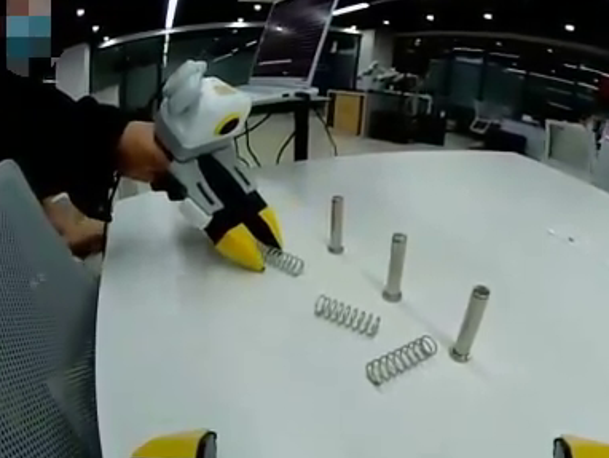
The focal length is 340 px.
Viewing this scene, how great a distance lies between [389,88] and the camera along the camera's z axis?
473.1 cm

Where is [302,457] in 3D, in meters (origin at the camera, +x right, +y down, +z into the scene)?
(-0.007, 0.119, 0.150)

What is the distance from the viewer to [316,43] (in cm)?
54.7

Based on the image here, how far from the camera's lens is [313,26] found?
1.840 ft

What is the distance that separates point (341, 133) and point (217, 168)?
15.827ft

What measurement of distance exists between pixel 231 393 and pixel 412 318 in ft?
0.489

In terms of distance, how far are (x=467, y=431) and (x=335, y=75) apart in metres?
5.727

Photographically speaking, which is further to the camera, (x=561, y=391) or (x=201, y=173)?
(x=201, y=173)

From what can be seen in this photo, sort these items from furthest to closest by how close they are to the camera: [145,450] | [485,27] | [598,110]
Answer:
[485,27]
[598,110]
[145,450]

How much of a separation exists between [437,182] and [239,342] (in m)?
0.492

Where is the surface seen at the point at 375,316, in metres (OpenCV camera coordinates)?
(0.055, 0.069, 0.255)

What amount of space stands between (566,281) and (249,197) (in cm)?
35.7

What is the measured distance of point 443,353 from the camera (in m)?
0.213

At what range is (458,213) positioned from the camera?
0.455m

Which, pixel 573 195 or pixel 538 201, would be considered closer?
pixel 538 201

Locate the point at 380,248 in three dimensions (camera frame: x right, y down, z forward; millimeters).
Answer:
(81, 20, 356)

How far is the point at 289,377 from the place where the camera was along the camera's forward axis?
0.203 meters

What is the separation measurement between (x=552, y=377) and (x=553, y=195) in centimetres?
58.7

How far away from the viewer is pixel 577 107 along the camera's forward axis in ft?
11.163

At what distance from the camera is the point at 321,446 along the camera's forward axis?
15.5 centimetres

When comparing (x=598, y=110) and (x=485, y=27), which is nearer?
(x=598, y=110)

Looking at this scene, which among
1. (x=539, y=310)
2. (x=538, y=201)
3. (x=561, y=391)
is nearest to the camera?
(x=561, y=391)

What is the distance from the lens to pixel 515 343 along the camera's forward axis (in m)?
0.213
